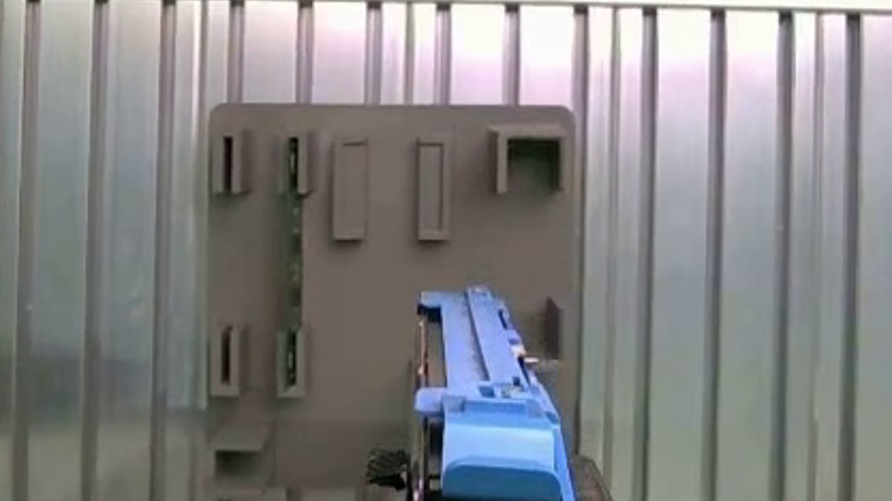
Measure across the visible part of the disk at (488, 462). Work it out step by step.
True span ≈ 2.4 cm
Edge pixels: (414, 467), (568, 457)
Span in pixels = √((568 − 414)² + (467 − 457)²) = 154 px
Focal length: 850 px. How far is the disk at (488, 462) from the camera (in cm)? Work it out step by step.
Depth = focal length × true span ÷ span in pixels = 850 × 2.4 ÷ 154 = 13.2 cm
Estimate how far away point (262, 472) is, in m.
0.451
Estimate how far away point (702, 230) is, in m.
0.489
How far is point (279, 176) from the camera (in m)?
0.476
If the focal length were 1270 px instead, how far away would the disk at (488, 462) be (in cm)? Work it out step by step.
Depth = focal length × true span ÷ span in pixels = 1270 × 2.4 ÷ 154 = 19.8 cm
